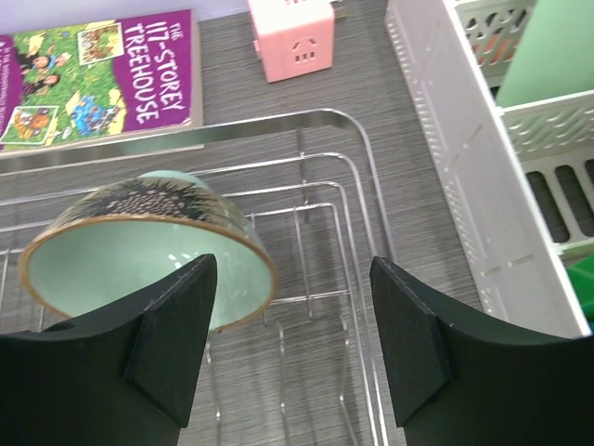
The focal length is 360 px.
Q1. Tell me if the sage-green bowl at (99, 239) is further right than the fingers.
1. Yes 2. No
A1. 2

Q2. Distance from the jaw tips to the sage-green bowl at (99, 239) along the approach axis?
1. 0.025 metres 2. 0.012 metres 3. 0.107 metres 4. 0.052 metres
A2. 1

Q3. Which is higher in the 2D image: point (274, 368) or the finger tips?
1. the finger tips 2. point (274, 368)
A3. 1

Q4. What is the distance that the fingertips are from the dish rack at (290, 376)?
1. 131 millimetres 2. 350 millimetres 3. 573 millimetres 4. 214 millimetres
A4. 1

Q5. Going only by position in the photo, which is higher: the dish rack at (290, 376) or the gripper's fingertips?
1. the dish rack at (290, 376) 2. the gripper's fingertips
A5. 2

